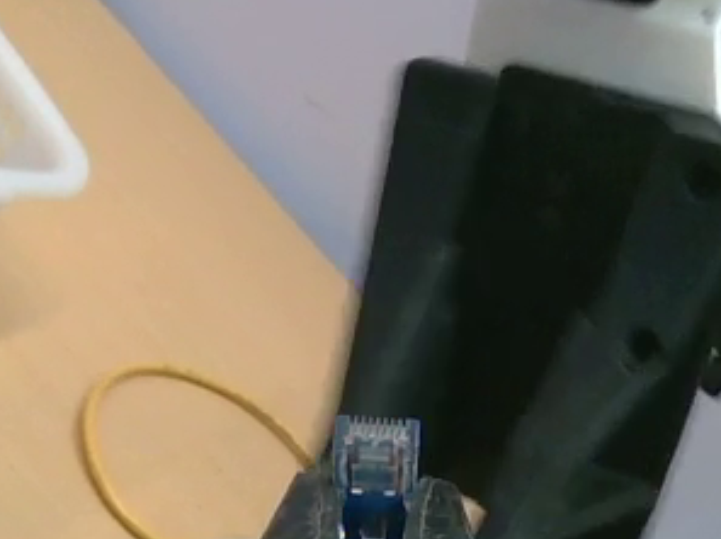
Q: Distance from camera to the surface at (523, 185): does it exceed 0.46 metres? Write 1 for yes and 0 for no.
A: 0
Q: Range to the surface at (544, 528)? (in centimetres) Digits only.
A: 18
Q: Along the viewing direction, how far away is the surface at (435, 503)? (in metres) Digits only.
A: 0.12
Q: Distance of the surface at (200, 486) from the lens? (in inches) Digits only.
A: 20
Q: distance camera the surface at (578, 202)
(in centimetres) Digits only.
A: 19
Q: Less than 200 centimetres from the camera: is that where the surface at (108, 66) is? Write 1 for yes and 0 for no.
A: 1
